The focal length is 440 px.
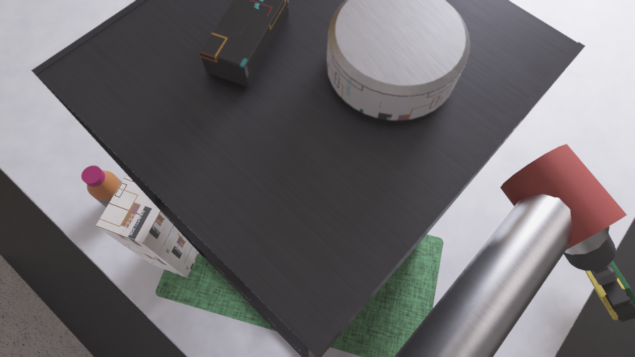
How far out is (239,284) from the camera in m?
0.473

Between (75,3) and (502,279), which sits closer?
(502,279)

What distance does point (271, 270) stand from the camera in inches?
9.35

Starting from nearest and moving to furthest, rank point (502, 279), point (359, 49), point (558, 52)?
point (359, 49) < point (558, 52) < point (502, 279)

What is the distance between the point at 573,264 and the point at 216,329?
20.61 inches

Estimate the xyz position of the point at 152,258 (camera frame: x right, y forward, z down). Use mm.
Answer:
(-243, 647, 118)

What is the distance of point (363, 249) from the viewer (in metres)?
0.243

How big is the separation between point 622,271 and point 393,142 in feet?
5.758

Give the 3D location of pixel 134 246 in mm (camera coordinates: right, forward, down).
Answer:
(-245, 590, 91)

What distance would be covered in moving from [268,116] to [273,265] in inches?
3.72

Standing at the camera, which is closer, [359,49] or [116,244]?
[359,49]

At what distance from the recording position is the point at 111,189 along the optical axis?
68.8cm

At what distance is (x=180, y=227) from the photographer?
0.498 m

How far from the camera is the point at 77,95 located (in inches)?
11.04

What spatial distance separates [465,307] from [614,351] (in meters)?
1.460

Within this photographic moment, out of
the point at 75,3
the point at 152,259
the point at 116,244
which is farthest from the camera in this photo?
the point at 75,3

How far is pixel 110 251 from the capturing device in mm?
736

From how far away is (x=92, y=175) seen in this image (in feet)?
2.169

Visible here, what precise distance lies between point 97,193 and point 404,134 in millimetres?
567

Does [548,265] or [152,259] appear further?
[152,259]

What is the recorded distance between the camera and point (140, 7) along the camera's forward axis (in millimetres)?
311

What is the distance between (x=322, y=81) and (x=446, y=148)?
0.294ft

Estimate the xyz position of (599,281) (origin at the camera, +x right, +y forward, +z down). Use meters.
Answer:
(0.372, 0.581, 0.136)
